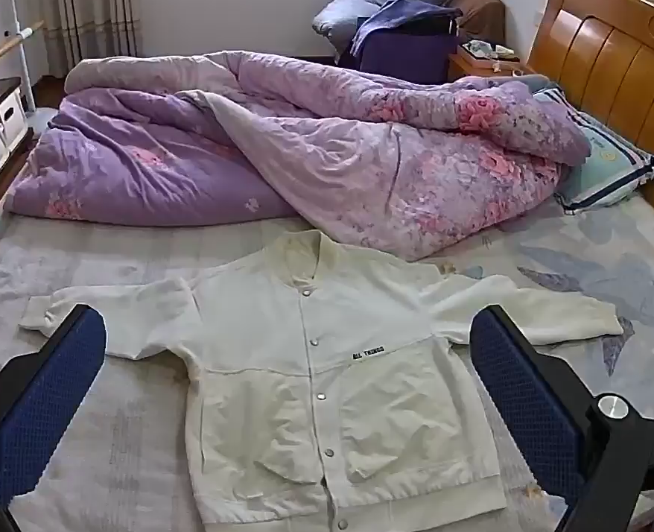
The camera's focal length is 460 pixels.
distance camera to the surface at 16,205 (cm): 100.2
depth at the surface at 90,195 (cm): 102.6
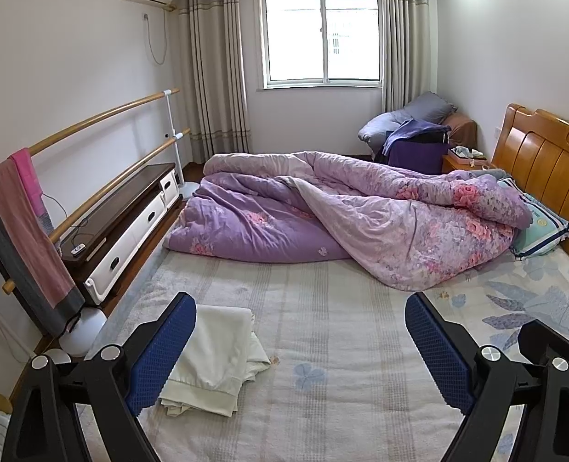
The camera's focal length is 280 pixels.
distance camera to the surface at 306,133 (cm): 316.9
depth at the surface at 195,344 (cm): 72.1
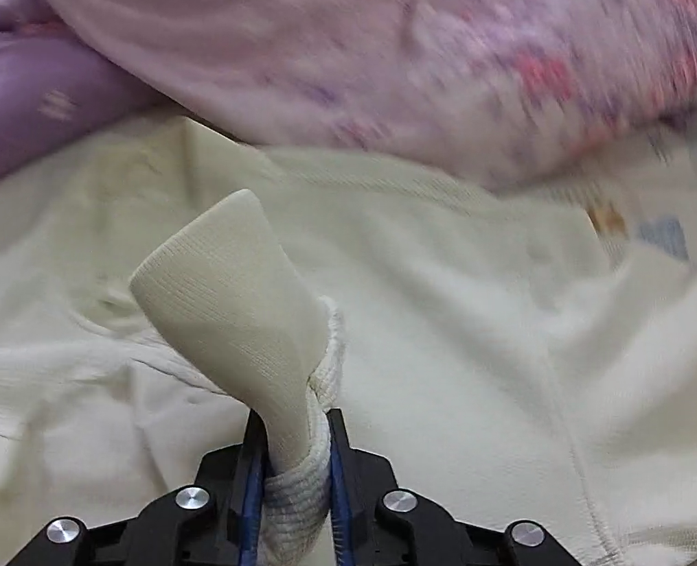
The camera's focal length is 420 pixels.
distance camera to the surface at 383,450 (cm): 16.8
depth at the surface at 12,5 (cm): 37.5
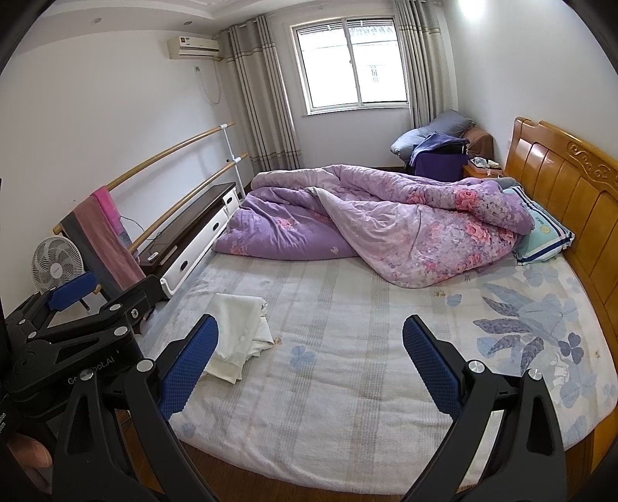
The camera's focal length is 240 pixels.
distance camera to the surface at 486,185 (cm): 80.3
depth at the surface at 439,257 (cm): 81.6
